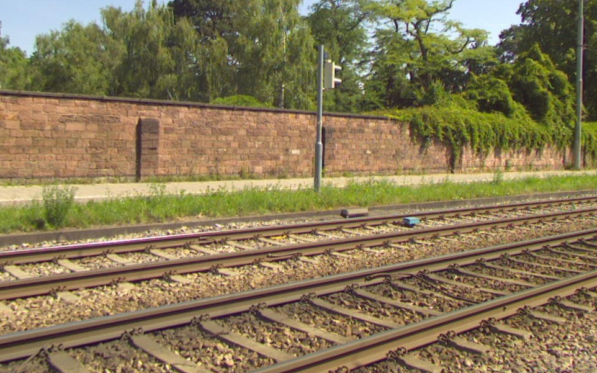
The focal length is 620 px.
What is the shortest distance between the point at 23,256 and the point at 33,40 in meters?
65.0

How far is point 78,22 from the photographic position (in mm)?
68698

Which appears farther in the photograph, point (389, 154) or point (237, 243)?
point (389, 154)

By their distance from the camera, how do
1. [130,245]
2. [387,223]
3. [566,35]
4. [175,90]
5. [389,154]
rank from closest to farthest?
[130,245]
[387,223]
[389,154]
[175,90]
[566,35]

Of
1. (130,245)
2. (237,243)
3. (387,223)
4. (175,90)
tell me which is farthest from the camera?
(175,90)

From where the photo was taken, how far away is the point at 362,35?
76.5m

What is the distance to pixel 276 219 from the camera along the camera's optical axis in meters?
10.9

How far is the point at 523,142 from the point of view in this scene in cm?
3063

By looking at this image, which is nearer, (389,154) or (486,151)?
(389,154)

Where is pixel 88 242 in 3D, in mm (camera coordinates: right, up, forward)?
(-2887, -739, 8297)

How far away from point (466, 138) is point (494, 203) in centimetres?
1216

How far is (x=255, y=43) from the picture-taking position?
43664 mm

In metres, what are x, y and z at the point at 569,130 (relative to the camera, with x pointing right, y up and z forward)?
(14.46, 2.97, 34.34)

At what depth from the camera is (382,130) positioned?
2259cm

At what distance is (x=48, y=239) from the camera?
8026 mm

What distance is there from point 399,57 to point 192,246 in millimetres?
41299

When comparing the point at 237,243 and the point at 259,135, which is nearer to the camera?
the point at 237,243

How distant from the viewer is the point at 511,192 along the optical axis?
17.2 meters

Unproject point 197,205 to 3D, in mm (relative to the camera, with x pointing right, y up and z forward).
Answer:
(-1719, -299, 10323)

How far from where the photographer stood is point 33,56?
65.8 meters

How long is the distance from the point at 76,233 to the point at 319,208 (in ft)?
16.5

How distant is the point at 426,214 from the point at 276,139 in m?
7.19

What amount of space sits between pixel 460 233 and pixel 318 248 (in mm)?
3368
